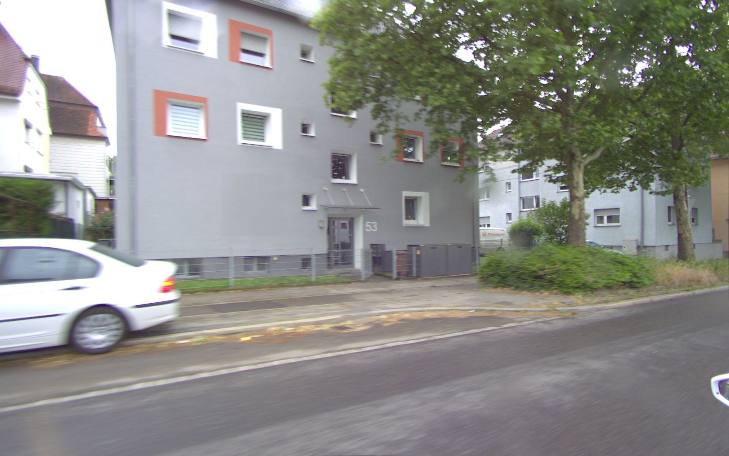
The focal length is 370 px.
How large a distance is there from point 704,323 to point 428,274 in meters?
8.78

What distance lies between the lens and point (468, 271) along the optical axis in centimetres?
1563

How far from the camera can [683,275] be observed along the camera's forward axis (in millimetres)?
10959

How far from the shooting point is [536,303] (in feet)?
24.4

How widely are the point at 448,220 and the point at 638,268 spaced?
957 cm

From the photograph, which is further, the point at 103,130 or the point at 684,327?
the point at 103,130

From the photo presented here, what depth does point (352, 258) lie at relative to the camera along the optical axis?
53.7 feet

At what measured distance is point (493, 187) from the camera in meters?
34.3

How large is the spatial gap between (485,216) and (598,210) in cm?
1035

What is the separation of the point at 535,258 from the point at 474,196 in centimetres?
1039

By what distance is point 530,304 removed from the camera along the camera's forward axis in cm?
736

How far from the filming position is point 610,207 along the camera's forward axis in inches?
1012

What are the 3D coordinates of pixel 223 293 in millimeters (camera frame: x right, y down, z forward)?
(-3839, 1592, 9955)

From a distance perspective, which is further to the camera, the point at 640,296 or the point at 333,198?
the point at 333,198

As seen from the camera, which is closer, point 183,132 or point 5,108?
point 183,132

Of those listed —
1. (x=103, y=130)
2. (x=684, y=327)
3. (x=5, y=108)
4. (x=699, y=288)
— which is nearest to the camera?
(x=684, y=327)

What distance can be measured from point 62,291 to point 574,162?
11.7m

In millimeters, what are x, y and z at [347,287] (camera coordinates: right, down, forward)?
(-590, 1599, 10924)

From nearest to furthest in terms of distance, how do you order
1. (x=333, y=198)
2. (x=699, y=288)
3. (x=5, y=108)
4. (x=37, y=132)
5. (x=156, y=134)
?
(x=699, y=288), (x=156, y=134), (x=333, y=198), (x=5, y=108), (x=37, y=132)

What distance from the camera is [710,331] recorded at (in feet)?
19.3

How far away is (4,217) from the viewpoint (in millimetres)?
12299

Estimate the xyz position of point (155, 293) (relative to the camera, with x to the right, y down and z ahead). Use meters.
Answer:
(-2.95, 0.84, 5.21)

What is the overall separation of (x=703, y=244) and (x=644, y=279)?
2530 cm
